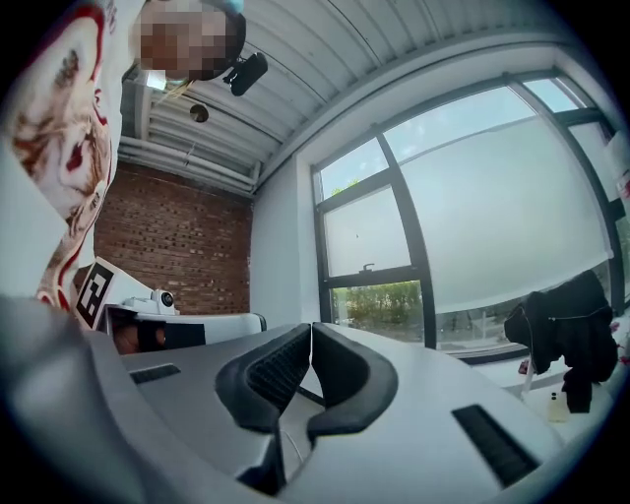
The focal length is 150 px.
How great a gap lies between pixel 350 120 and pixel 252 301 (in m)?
2.45

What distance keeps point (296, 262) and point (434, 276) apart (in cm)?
110.9

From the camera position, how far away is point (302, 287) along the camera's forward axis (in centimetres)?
127.7

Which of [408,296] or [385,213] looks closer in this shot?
[408,296]

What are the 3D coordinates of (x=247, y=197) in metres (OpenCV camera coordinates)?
(-1.083, -0.855, 2.244)

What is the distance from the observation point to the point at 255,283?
1.86 metres

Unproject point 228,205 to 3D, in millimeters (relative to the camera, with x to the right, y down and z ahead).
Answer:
(-1267, -661, 1995)

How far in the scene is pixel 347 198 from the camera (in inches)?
55.03

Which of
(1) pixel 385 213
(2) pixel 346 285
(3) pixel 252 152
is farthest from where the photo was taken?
(3) pixel 252 152

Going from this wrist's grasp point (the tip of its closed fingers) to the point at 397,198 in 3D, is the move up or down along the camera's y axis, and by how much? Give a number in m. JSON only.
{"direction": "up", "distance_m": 0.459}

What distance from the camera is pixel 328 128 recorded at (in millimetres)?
1335

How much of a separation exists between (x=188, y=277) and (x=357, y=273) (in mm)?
1876

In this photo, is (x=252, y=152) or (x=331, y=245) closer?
(x=331, y=245)

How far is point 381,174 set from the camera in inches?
46.03

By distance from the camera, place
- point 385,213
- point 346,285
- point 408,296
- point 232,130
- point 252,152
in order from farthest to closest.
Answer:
point 252,152
point 232,130
point 346,285
point 385,213
point 408,296

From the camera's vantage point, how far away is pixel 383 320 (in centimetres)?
106.9

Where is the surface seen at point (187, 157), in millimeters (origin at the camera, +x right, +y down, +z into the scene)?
(-1480, -1086, 1255)

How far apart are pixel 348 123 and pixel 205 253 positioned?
224.6cm

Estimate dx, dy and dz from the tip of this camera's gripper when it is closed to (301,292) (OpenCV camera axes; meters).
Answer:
(-0.097, 0.325, 1.148)

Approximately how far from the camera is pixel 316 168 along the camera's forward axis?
1796 mm

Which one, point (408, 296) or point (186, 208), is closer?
point (408, 296)

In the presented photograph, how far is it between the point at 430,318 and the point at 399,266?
1.398 feet

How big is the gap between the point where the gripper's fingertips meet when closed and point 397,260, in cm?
113.1

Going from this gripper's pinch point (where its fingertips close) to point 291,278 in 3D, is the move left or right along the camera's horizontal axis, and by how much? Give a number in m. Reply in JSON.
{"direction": "left", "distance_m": 0.196}

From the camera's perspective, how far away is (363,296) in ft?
4.02

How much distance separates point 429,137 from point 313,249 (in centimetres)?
154.3

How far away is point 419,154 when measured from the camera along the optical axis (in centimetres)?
99.1
